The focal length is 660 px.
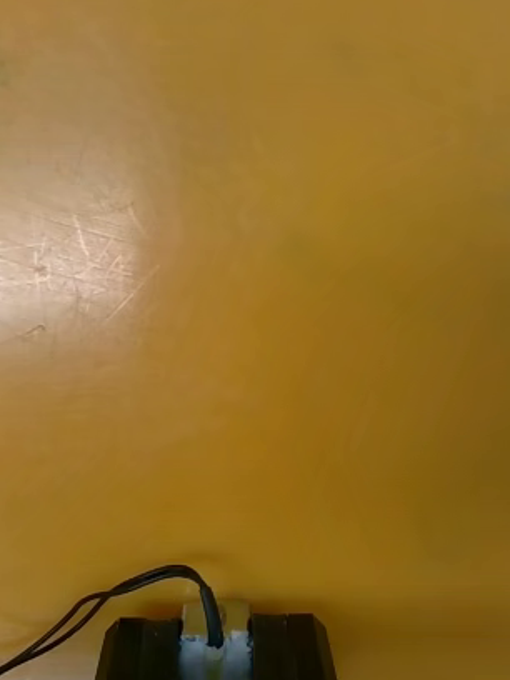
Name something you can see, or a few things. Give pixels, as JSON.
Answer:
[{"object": "black cable", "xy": [25, 654]}]

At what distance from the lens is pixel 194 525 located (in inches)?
4.01

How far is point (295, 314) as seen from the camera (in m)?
0.098

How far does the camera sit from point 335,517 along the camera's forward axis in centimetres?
10.2

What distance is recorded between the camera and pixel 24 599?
10.4 centimetres

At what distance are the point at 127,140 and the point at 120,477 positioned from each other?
0.051 meters

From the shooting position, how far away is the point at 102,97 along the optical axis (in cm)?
9.5

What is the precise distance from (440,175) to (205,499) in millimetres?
60

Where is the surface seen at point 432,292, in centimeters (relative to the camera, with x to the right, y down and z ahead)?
(2.6, -0.7, 9.8)

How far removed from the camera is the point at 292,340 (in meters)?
0.098

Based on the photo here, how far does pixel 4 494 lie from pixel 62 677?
3.2cm

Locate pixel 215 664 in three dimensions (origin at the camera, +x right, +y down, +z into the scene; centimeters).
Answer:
(-0.6, 4.7, 9.5)

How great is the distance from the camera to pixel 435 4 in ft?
0.305

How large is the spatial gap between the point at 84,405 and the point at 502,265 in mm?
66

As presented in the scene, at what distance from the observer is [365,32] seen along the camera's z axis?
9.3 centimetres
